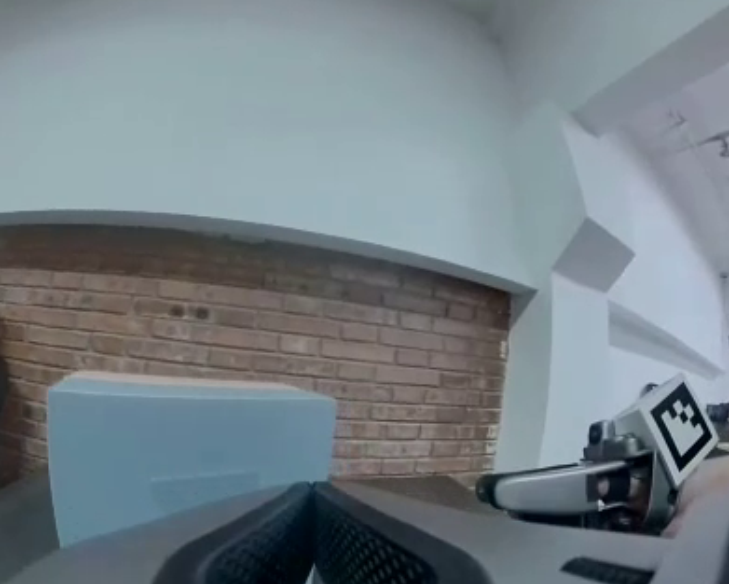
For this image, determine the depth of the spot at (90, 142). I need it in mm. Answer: 555 mm
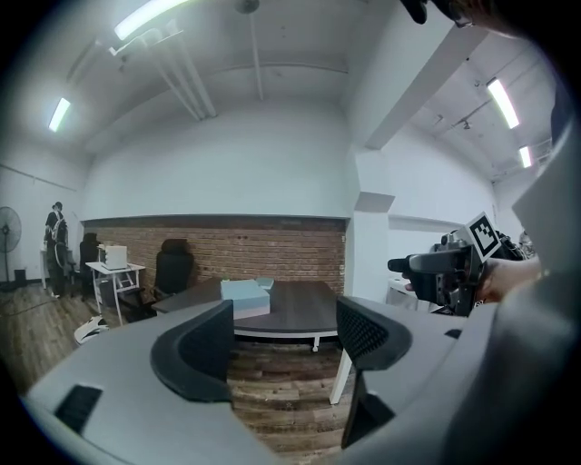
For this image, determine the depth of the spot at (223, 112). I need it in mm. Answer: 1408 mm
